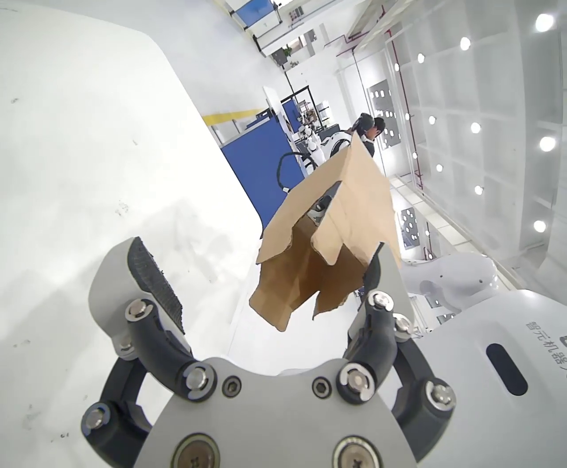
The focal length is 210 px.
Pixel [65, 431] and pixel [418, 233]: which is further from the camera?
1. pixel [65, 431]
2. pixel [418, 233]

2. pixel [418, 233]

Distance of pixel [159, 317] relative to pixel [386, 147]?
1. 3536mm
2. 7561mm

2. 7561mm

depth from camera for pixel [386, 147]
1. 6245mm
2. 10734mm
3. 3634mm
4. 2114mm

1. 6245mm

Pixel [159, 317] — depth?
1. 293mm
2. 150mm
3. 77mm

3. 77mm

